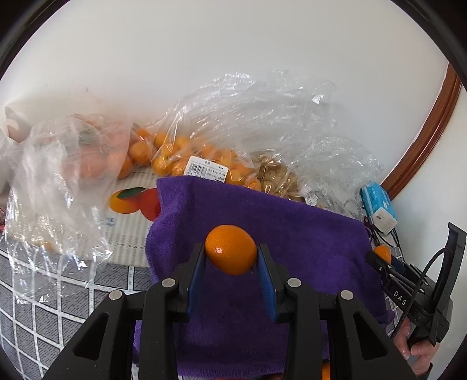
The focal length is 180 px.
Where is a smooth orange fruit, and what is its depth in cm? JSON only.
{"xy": [231, 248], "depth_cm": 10.8}
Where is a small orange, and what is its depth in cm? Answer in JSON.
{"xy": [140, 152], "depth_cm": 23.2}
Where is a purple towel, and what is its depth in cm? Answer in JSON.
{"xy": [229, 338], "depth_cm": 13.8}
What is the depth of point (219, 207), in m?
0.218
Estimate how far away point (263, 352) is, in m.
0.135
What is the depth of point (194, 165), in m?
0.237
